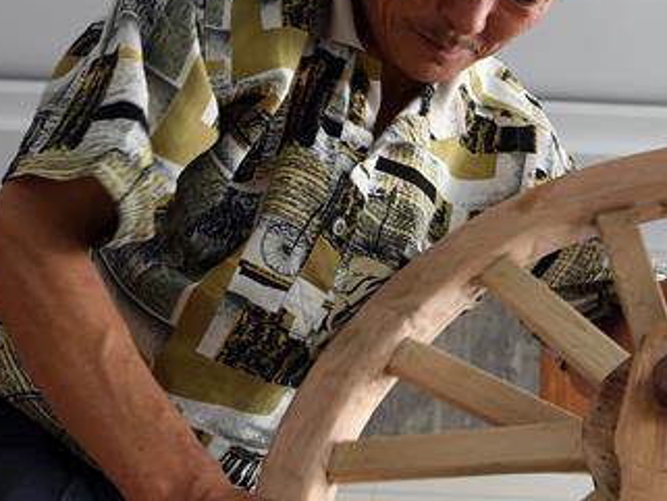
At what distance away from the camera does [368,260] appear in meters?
1.45

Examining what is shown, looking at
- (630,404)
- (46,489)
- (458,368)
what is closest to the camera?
(630,404)

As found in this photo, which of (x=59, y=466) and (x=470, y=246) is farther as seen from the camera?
(x=59, y=466)

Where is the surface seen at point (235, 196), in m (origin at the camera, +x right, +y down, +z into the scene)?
(-0.09, -0.05, 1.39)

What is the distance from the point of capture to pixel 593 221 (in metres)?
1.17

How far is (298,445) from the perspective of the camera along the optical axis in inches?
41.0

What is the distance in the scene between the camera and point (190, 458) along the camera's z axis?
40.8 inches

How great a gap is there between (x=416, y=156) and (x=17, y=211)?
0.45 meters

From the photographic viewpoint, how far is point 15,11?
3918 mm

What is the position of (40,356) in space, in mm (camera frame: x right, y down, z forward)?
(-234, 87, 1146)

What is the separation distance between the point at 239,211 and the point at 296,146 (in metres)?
0.08

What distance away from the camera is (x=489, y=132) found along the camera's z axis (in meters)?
1.54

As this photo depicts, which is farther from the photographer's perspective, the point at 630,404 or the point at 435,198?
the point at 435,198

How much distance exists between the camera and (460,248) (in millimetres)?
1158

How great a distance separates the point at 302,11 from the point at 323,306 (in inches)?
11.4

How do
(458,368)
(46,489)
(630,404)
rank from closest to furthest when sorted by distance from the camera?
(630,404)
(458,368)
(46,489)

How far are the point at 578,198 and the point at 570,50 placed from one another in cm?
268

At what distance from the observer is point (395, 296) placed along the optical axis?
1.13 metres

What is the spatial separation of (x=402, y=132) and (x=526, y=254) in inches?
13.1

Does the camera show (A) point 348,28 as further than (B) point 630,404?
Yes

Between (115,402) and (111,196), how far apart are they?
0.61 feet

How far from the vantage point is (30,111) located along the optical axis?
396cm

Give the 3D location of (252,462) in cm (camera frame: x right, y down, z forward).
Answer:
(-8, 22, 144)
